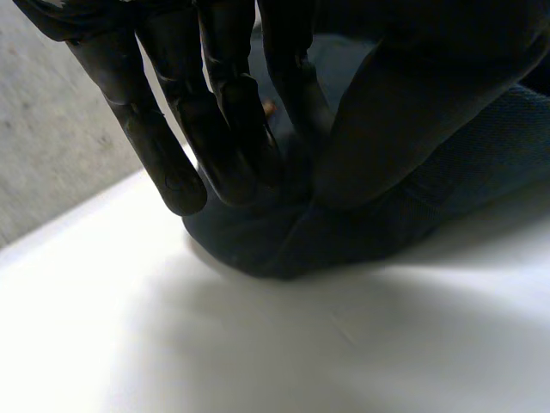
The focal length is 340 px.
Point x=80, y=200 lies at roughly fifty-seven centimetres from the camera.
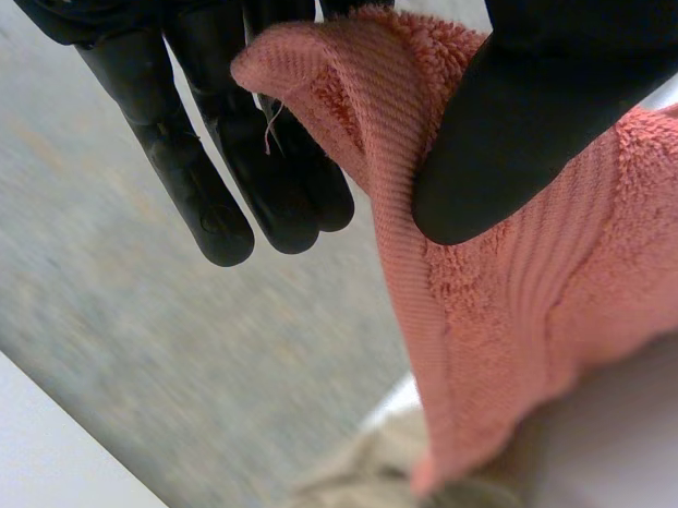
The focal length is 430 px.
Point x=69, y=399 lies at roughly fifty-seven centimetres from the camera.
